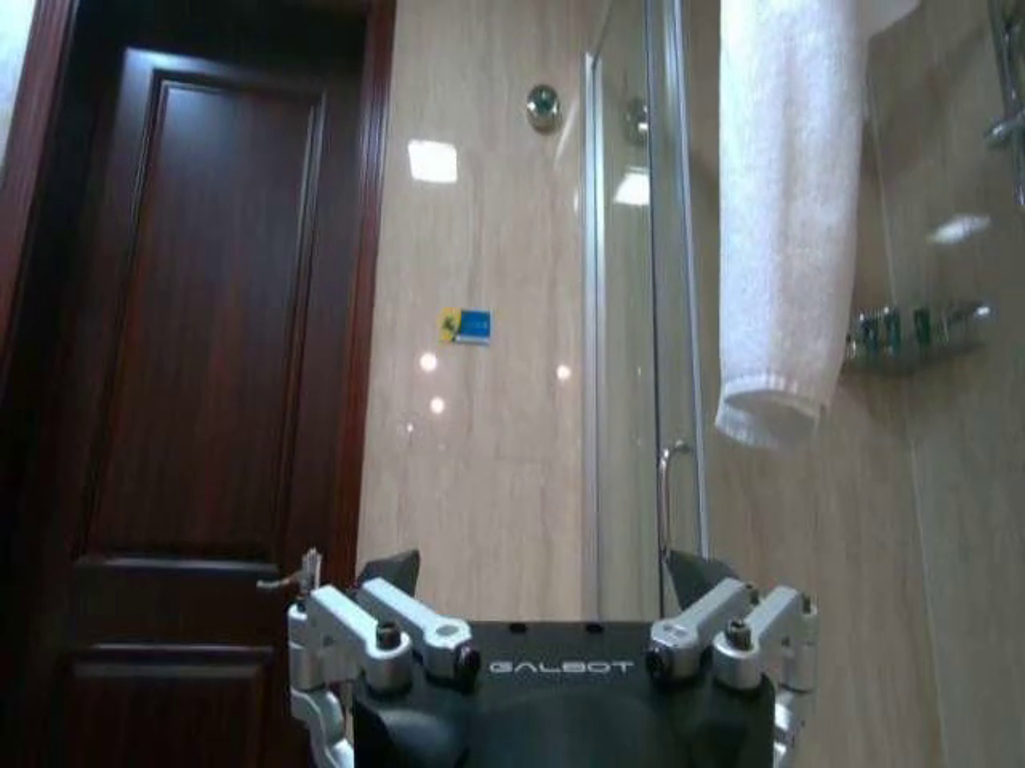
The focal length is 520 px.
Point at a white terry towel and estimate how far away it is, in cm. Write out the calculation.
Location: (791, 76)
Edges: (722, 222), (856, 224)
Span in pixels = √((856 - 722)² + (224 - 222)²) = 134 px
Actual span ≈ 13.1 cm
Depth = focal length · actual span / span in pixels = 520 · 13.1 / 134 = 50.8 cm
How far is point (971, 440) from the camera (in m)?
1.140
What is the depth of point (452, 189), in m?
1.276
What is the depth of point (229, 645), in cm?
112.1
